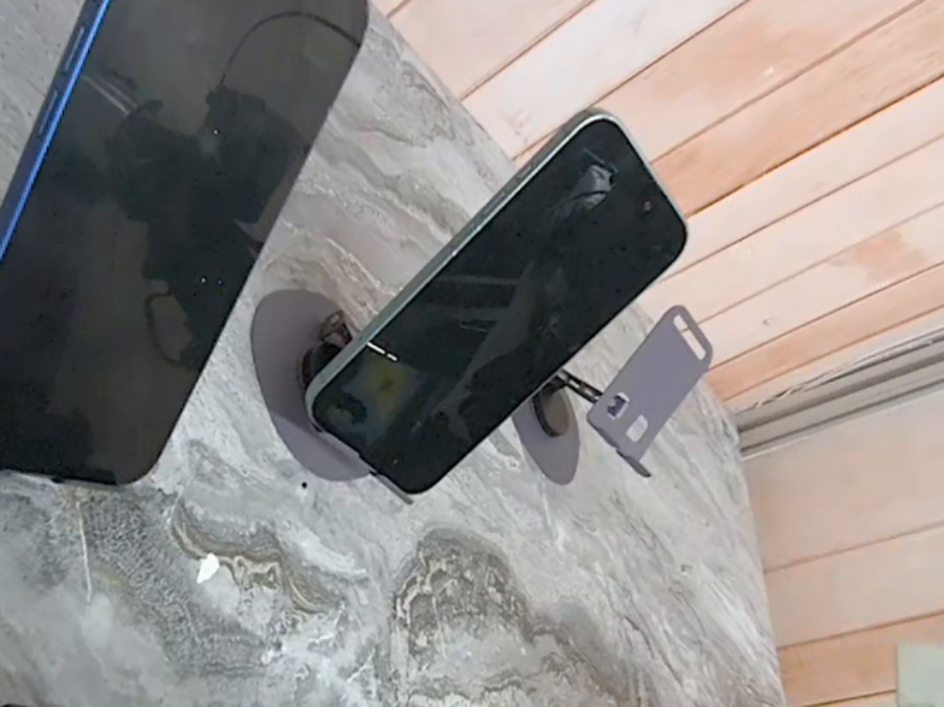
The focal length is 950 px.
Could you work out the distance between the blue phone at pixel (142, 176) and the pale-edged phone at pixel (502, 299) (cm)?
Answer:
~14.5 cm
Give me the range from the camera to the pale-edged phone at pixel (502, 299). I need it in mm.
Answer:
~335 mm
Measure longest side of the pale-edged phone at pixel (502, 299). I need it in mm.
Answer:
~140 mm
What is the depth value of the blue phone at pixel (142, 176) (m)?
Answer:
~0.227 m
